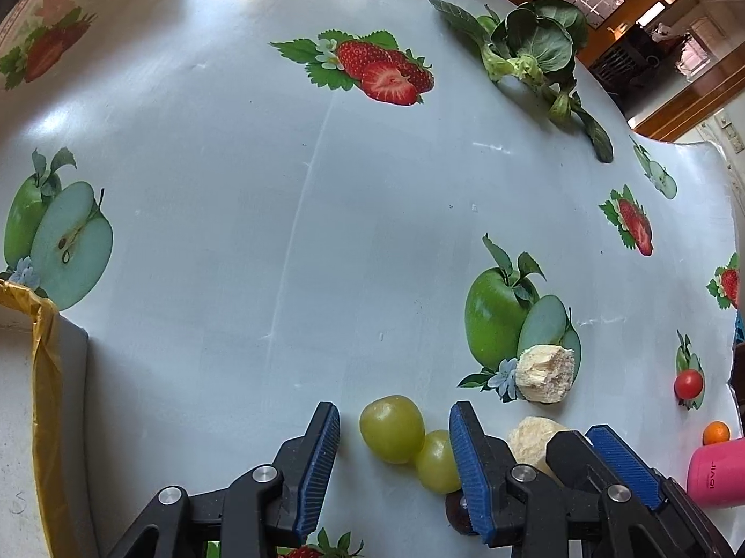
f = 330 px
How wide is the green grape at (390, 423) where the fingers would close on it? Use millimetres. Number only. 23
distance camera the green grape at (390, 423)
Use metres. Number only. 0.115
